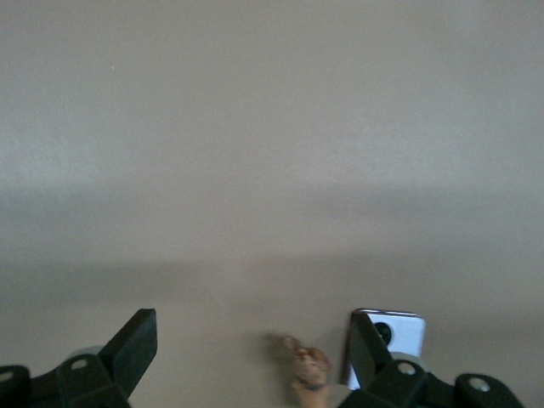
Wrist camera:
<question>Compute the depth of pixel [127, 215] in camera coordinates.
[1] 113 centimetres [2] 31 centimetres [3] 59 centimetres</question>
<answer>2</answer>
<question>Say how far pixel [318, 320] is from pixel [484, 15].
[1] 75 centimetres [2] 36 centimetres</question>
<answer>2</answer>
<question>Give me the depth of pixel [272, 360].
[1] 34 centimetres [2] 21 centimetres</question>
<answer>1</answer>
